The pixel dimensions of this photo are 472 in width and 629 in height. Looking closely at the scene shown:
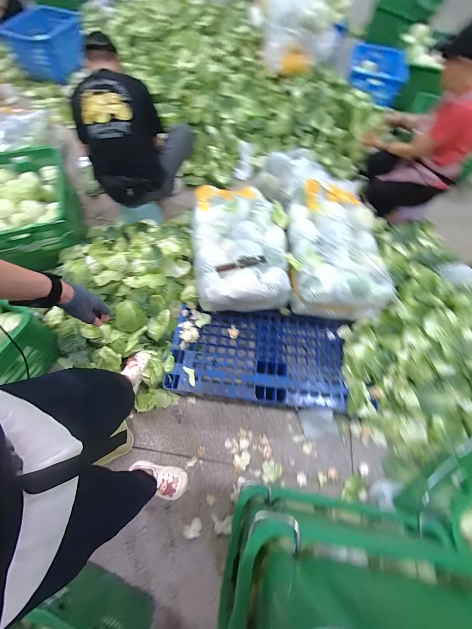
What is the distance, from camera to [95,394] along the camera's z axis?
2.031 feet

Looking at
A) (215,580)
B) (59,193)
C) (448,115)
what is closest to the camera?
(215,580)

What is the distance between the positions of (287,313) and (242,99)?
1988 mm

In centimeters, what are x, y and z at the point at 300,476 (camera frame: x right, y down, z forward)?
(29.2, 73.8, 110.7)

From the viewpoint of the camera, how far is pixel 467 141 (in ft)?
4.233

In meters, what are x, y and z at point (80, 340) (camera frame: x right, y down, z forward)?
(-0.760, 0.130, 1.192)

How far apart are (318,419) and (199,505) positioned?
651mm

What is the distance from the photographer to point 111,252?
118.8 centimetres

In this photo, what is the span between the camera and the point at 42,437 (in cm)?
37.5

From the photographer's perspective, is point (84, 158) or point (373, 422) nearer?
point (373, 422)

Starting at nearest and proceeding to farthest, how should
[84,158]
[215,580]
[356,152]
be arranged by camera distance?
[215,580] < [356,152] < [84,158]

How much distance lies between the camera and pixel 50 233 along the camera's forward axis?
50.62 inches

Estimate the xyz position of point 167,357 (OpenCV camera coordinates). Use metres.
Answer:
(-0.327, 0.208, 1.169)

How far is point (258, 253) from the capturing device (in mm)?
1195

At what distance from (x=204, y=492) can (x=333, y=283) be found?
109.7 centimetres

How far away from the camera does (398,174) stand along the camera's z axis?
1.548m

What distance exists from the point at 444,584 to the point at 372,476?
73.9 cm

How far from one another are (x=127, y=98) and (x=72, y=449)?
1.560 meters

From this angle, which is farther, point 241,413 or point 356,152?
point 356,152

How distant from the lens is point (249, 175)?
1973 millimetres

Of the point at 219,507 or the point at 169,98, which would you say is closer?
the point at 219,507

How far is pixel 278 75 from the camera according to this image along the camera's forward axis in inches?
79.79

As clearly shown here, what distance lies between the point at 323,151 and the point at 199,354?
73.31 inches
